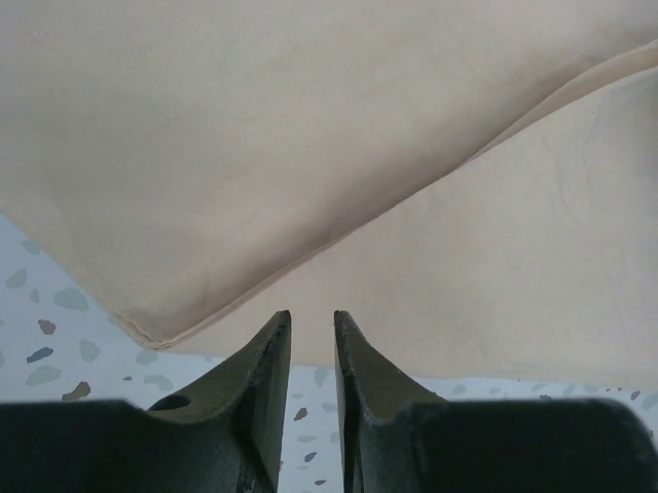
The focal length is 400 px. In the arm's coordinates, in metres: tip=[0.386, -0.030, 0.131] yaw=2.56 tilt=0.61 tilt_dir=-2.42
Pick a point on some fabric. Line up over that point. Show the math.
Fabric: pixel (195, 148)
Going straight down, the gripper lands at: (288, 243)
Error right in the picture ≈ -0.051 m
Error up in the picture ≈ 0.058 m
Picture right, in the arm's axes = (cos(yaw), sin(yaw)) = (cos(2.56), sin(2.56)) = (-0.836, 0.549)
Picture up, in the arm's axes = (-sin(yaw), cos(yaw)) = (-0.549, -0.836)
Move = error right × picture right + error up × picture up = -0.051 × (-0.836, 0.549) + 0.058 × (-0.549, -0.836) = (0.011, -0.076) m
Target = tip + move = (0.386, -0.030) + (0.011, -0.076) = (0.397, -0.106) m
Length of the move = √(0.011² + (-0.076)²) = 0.077 m
Lined up before the move (within 0.02 m)? 0.077 ≥ 0.02, so no
